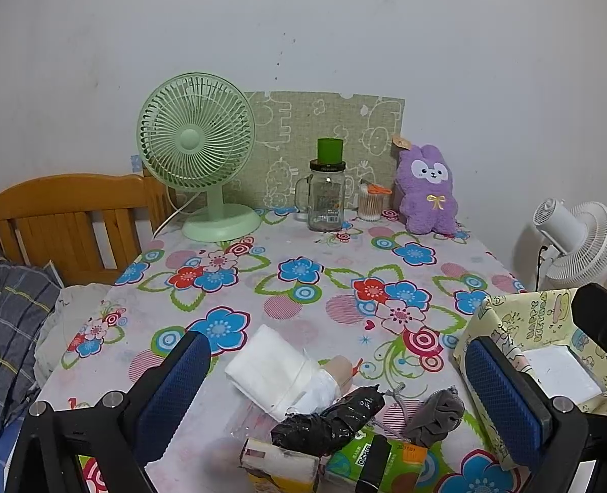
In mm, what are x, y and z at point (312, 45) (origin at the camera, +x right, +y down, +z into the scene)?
(10, -455, 602)

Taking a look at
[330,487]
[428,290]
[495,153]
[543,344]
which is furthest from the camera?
[495,153]

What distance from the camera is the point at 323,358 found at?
1.124 ft

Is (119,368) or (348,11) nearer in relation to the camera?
(119,368)

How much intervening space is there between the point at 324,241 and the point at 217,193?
9.73 inches

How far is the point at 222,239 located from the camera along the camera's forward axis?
0.615 meters

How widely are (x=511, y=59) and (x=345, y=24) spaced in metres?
0.453

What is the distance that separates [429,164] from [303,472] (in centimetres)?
66.5

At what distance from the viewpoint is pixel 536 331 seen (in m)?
0.287

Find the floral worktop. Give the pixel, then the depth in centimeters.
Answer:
[313, 275], 50.0 centimeters

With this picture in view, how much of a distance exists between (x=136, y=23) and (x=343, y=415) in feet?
2.929

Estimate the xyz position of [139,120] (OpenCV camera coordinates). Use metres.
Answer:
(-0.295, -0.220, 0.465)

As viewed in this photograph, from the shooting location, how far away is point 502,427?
0.067m

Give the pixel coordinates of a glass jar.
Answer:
(326, 200)

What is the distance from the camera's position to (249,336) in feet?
1.235

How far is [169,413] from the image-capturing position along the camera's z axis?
3.07 inches

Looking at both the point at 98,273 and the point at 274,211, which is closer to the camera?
the point at 274,211

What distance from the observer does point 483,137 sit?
0.685m

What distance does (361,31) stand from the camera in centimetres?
58.3

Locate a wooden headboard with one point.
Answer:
(65,215)
